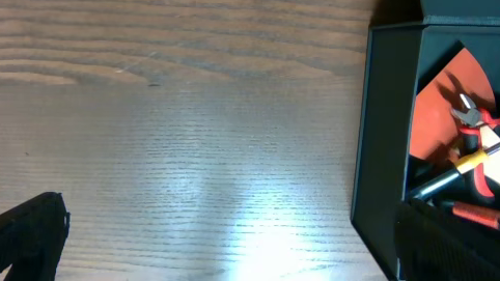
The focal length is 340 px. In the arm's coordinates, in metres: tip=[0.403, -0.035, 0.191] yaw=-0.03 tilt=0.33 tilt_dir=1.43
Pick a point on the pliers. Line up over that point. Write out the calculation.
Pliers: pixel (474, 118)
Where the gripper would land: (222, 105)
Gap right in the picture: about 0.197 m
Gap up in the picture: about -0.003 m
Picture right, in the arm's axes = (cos(yaw), sin(yaw)) = (cos(-0.03), sin(-0.03)) = (1.000, -0.030)
Picture up, in the arm's axes = (-sin(yaw), cos(yaw)) = (0.030, 1.000)
Move = gap right * picture right + gap up * picture up = 0.197 * (1.000, -0.030) + (-0.003) * (0.030, 1.000) = (0.197, -0.009) m
Target = tip + move = (0.403, -0.035) + (0.197, -0.009) = (0.600, -0.044) m
Length of the move = sqrt(0.197^2 + (-0.009)^2) = 0.197 m
Lined up before the move (within 0.02 m)? 0.197 >= 0.02, so no
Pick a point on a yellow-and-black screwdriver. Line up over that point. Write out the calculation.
Yellow-and-black screwdriver: pixel (470, 161)
Where the gripper would land: (222, 105)
Gap right in the picture: about 0.195 m
Gap up in the picture: about -0.037 m
Picture right, in the arm's axes = (cos(yaw), sin(yaw)) = (cos(-0.03), sin(-0.03)) = (1.000, -0.030)
Picture up, in the arm's axes = (-sin(yaw), cos(yaw)) = (0.030, 1.000)
Move = gap right * picture right + gap up * picture up = 0.195 * (1.000, -0.030) + (-0.037) * (0.030, 1.000) = (0.194, -0.043) m
Target = tip + move = (0.403, -0.035) + (0.194, -0.043) = (0.597, -0.078) m
Length of the move = sqrt(0.194^2 + (-0.043)^2) = 0.199 m
Lined up before the move (within 0.02 m)? 0.199 >= 0.02, so no
